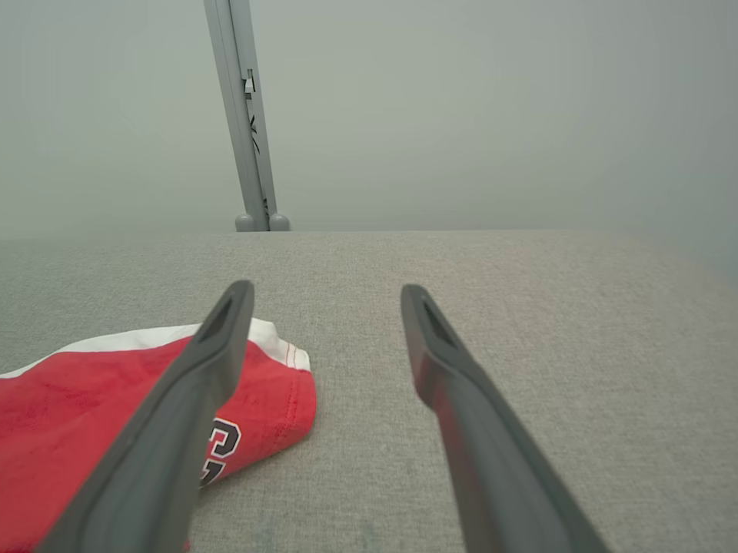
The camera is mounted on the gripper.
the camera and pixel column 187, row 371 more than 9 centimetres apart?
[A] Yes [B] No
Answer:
B
